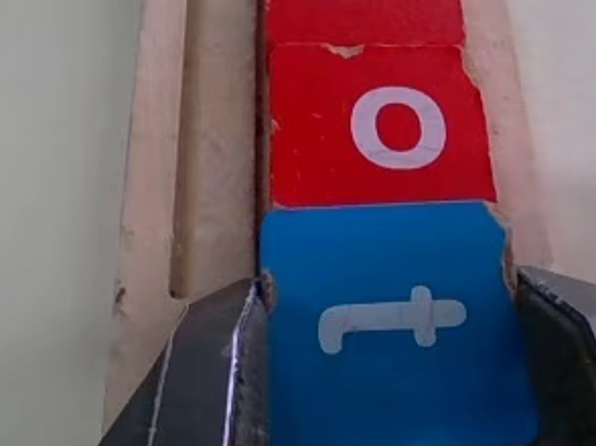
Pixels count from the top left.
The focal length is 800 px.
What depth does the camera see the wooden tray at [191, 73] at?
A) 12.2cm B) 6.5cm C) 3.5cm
A) 12.2cm
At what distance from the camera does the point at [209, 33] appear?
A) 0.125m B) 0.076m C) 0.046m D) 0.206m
A) 0.125m
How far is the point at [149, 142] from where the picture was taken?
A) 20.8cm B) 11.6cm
B) 11.6cm
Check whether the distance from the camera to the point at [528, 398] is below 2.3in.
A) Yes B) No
B) No
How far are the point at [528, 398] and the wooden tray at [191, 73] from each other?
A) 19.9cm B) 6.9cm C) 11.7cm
B) 6.9cm
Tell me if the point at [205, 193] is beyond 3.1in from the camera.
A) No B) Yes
B) Yes
